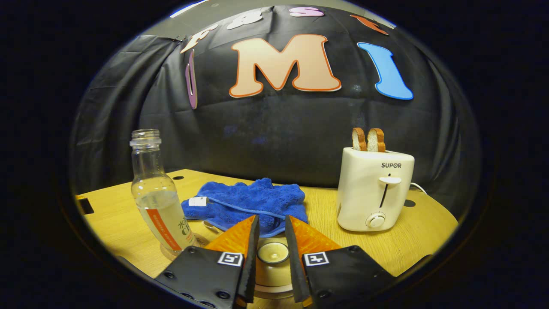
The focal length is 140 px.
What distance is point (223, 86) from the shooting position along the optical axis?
17.09 inches

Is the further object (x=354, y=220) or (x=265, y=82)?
(x=265, y=82)

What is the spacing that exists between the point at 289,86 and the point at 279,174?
1.138 feet

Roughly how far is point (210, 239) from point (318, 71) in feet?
1.850

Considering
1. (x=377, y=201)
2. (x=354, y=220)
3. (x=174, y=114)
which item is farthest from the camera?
(x=174, y=114)

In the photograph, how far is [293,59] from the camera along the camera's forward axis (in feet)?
1.111

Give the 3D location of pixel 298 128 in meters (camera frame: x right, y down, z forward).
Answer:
(0.073, -0.104, 0.415)

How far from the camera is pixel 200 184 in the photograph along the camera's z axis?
1.569 feet

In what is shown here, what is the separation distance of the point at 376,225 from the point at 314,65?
505mm

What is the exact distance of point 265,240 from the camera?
111 mm

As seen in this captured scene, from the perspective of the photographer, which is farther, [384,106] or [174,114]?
[174,114]

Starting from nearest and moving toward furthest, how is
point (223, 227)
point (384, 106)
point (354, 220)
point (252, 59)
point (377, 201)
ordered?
point (377, 201) < point (354, 220) < point (223, 227) < point (384, 106) < point (252, 59)

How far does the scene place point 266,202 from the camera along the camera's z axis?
0.245 metres

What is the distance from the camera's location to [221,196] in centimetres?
31.0

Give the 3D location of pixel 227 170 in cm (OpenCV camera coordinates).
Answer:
(-20.6, 6.1, 56.2)

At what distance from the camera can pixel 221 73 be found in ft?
1.372

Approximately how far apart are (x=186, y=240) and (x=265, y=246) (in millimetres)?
122

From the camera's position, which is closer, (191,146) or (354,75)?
(354,75)

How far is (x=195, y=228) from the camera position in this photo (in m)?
0.212

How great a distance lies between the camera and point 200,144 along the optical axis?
0.565 metres

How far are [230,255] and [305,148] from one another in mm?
403

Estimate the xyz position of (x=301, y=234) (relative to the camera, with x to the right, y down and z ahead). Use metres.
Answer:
(0.022, 0.072, 0.096)

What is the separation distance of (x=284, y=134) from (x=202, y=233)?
1.269ft
